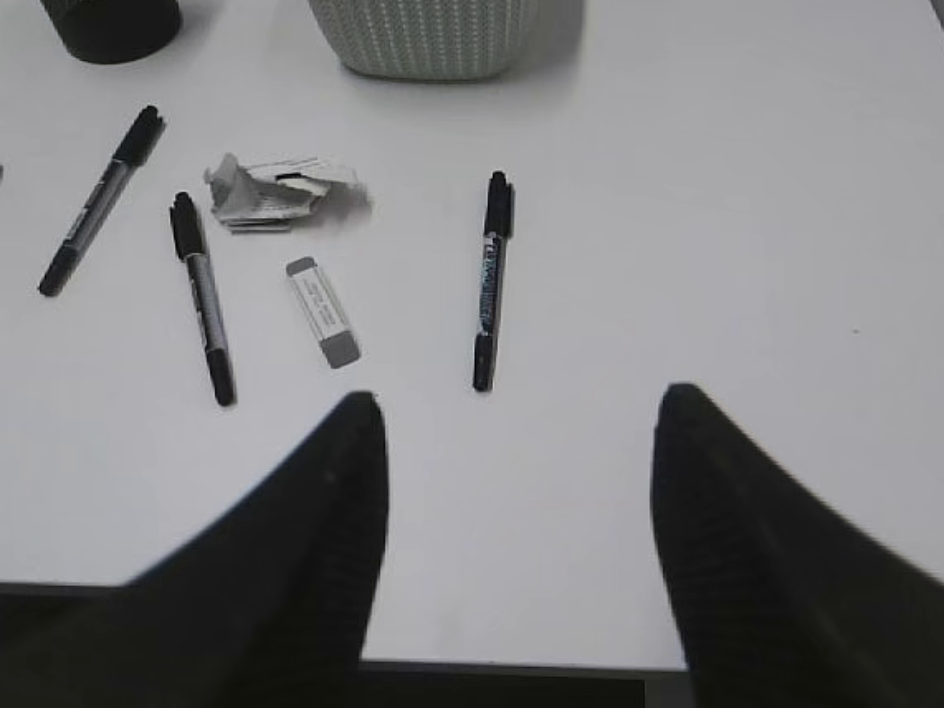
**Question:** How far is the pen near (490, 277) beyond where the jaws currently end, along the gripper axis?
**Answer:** About 276 mm

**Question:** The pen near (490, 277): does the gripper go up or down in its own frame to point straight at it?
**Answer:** Down

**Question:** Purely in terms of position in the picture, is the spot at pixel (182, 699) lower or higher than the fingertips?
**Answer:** Lower

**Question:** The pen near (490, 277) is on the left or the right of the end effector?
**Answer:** Left

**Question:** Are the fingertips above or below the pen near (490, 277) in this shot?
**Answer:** Below

